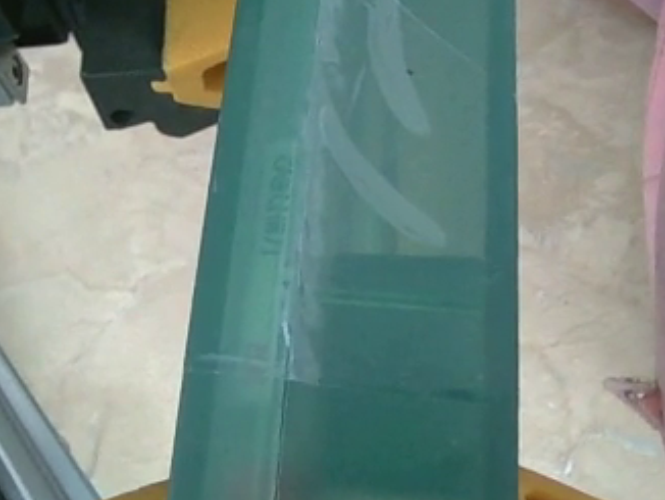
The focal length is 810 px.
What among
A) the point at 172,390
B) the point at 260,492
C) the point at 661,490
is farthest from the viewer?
the point at 172,390

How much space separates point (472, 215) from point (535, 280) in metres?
0.193

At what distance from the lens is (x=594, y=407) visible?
23.3 centimetres

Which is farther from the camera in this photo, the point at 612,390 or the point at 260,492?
the point at 612,390

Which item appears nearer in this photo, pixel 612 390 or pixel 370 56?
pixel 370 56

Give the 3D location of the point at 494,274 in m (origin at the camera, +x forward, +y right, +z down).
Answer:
(0.066, 0.013, 0.002)

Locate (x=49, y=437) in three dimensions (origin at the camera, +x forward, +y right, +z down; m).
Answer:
(0.338, -0.118, 0.078)

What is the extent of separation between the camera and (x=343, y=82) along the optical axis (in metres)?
0.072

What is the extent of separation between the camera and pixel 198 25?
0.473ft

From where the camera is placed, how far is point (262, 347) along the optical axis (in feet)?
0.215

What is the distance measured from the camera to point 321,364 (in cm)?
6.5

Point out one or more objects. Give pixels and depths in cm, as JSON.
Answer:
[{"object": "case", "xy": [360, 245], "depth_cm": 6.8}]

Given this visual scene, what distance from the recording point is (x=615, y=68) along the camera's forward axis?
26.3cm

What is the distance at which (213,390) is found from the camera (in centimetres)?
6.5

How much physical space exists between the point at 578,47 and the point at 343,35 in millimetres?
220

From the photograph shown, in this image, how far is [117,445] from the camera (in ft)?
1.043
